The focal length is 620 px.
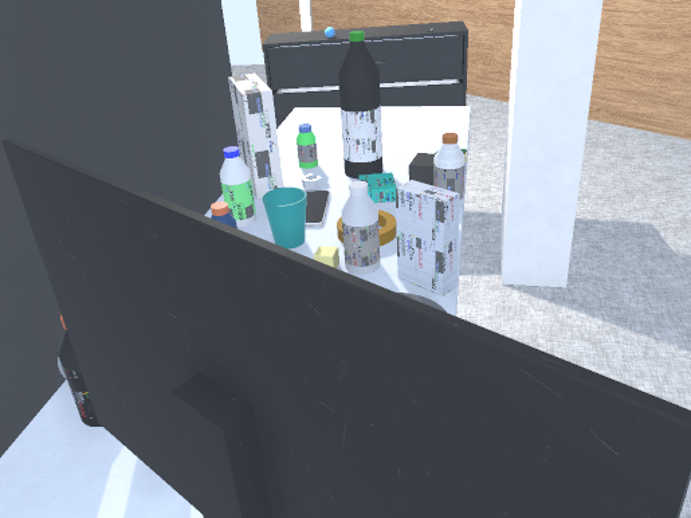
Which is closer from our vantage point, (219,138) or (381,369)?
(381,369)

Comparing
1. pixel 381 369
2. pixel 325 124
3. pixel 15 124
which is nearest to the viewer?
pixel 381 369

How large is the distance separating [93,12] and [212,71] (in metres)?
0.577

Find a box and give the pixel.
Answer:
(256, 132)

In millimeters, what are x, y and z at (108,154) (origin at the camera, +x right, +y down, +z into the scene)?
(-492, -215, 1265)

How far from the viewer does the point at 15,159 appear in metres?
0.504

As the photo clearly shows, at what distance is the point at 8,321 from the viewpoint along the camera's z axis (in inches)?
39.90

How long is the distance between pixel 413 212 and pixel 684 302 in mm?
1601

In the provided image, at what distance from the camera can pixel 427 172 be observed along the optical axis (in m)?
1.283

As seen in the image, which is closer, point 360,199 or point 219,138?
point 360,199

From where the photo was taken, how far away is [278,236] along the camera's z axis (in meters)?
1.134

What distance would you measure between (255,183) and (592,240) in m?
1.697

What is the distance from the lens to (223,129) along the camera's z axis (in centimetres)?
184.8

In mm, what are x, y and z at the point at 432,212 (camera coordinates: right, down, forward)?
(128, -69, 925)

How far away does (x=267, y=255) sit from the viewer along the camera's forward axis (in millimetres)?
321

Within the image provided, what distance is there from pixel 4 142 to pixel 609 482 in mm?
498

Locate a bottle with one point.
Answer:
[306, 146]

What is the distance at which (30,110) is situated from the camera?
103.1cm

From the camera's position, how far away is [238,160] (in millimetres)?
1183
